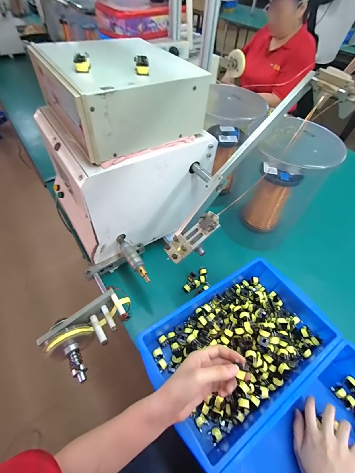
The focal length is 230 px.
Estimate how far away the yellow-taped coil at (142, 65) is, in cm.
38.3
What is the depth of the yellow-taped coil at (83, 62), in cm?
37.8
